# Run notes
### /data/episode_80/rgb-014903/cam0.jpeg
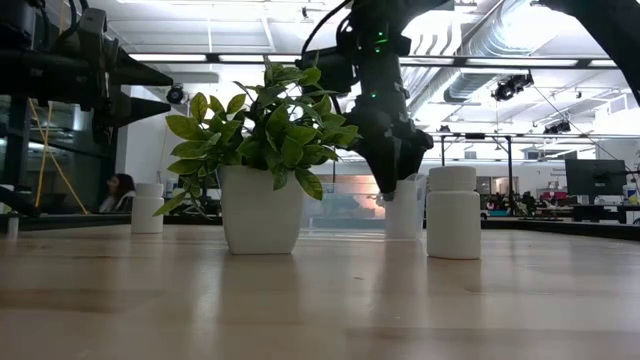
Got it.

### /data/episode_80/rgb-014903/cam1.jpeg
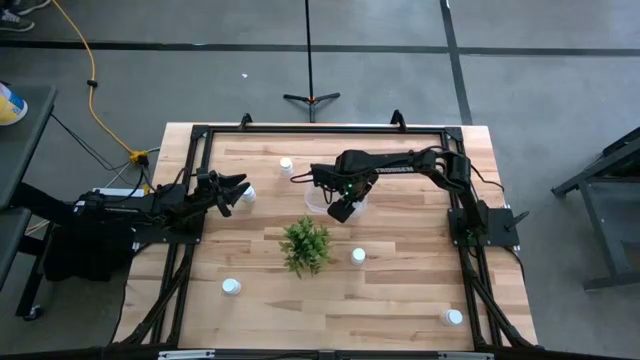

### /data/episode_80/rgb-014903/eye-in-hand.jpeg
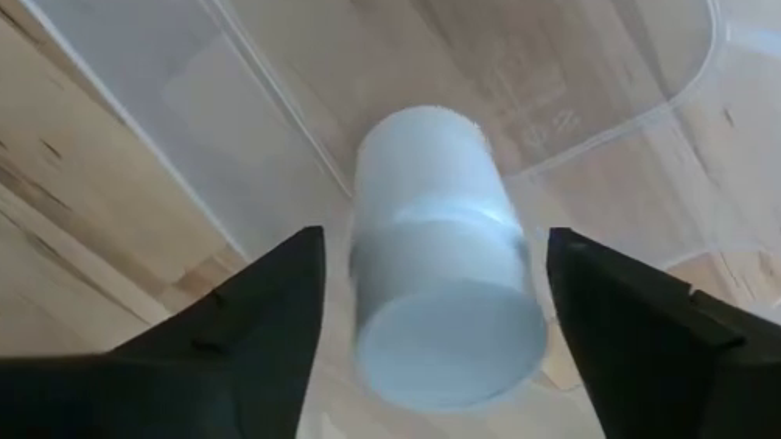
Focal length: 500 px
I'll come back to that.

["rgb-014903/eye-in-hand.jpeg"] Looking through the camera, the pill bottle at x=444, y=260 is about 89 mm away.
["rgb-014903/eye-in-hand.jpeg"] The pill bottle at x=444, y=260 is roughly 36 mm across.
